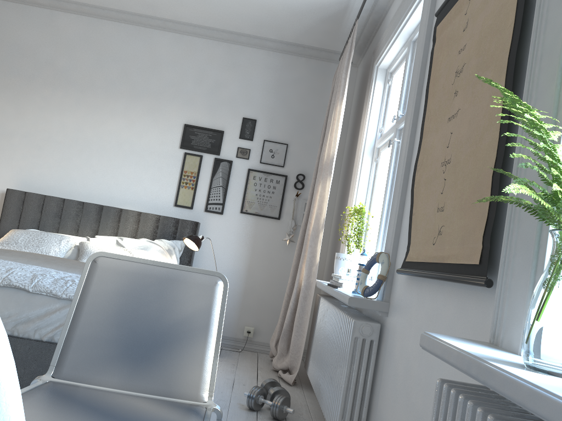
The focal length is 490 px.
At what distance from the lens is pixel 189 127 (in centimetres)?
446

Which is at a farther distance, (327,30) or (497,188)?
(327,30)

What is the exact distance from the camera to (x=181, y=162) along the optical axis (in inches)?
175

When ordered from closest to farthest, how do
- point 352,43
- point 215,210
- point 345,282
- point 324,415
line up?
point 324,415, point 345,282, point 352,43, point 215,210

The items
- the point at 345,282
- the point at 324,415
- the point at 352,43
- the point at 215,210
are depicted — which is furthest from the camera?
the point at 215,210

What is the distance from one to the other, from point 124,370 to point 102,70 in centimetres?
381

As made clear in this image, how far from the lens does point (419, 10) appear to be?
106 inches

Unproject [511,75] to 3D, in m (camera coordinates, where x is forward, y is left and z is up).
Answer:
(1.29, -0.61, 0.38)

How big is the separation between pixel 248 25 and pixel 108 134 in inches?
62.7

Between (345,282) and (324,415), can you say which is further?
(345,282)

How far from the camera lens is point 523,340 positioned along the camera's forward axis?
88 cm

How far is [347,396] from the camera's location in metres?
2.21

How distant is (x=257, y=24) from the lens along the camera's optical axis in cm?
422

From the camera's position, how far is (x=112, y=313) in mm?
1376

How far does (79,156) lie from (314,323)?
103 inches

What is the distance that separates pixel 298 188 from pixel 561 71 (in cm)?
340

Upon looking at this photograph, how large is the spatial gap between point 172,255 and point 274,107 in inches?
65.1

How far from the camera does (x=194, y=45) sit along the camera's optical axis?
4526mm

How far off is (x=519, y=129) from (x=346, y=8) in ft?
9.33

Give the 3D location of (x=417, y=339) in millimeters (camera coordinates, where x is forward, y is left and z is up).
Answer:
(1749, -492, -432)

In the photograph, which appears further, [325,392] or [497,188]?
[325,392]

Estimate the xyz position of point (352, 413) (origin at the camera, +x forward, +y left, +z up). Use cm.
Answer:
(221, -32, -88)

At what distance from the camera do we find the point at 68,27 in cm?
448
